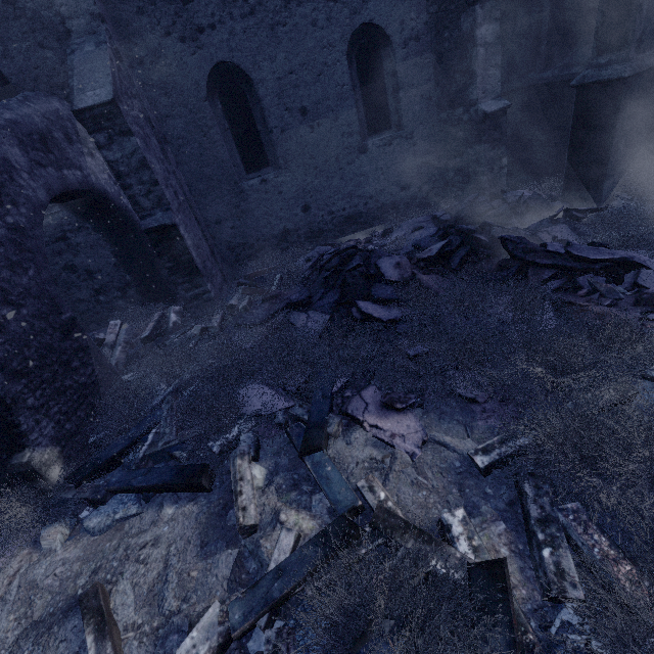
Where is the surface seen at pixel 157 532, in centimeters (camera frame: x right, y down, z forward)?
(-168, 205, 325)

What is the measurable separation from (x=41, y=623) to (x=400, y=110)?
951cm

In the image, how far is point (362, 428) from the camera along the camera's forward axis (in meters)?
3.57

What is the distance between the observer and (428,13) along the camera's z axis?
637cm

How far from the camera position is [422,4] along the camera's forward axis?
20.7 feet

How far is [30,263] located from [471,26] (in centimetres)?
803

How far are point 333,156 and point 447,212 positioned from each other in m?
2.82

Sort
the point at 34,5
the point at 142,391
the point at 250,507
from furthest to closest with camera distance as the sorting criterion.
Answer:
the point at 34,5 → the point at 142,391 → the point at 250,507

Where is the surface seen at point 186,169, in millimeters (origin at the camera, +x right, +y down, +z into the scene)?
(-3025, -3399, 7039)

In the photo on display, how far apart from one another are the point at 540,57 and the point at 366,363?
26.5ft

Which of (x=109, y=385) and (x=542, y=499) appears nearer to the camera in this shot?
(x=542, y=499)

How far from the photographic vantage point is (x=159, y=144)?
21.1 ft

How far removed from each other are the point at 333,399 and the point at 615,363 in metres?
2.97

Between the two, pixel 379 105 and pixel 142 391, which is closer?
pixel 142 391

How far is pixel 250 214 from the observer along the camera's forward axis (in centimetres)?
773

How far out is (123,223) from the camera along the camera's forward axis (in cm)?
681

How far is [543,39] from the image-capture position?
696 centimetres

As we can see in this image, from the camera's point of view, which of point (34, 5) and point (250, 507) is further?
point (34, 5)

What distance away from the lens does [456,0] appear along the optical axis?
5.82 meters

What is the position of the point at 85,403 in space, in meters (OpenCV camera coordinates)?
(-3.37, 1.06, 4.55)

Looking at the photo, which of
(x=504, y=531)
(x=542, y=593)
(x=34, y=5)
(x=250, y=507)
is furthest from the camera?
(x=34, y=5)

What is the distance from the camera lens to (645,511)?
214 cm

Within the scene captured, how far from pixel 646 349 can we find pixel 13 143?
8158 mm
